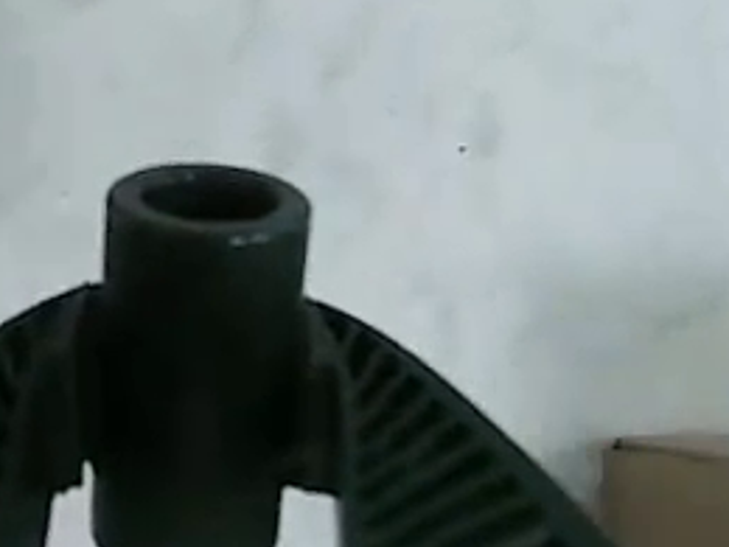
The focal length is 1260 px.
If I'm looking through this camera, how far away is the black sleeve seen at (203,259)? Give it in cm. Format: JSON
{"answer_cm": 11.6}
If I'm looking through this camera, how far away is the spot at (363,113)? Give it in cm. Format: JSON
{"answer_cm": 21.5}
If I'm looking through this camera, how far away is the spot at (556,175)? Give it in cm. Format: JSON
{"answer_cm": 22.6}
If I'm looking through this camera, how far away is the spot at (264,43)? Give it in cm. Format: JSON
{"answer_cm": 21.1}
If I'm looking through this camera, how far away is the spot at (489,270)? Give it in cm. Format: JSON
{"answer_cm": 22.1}
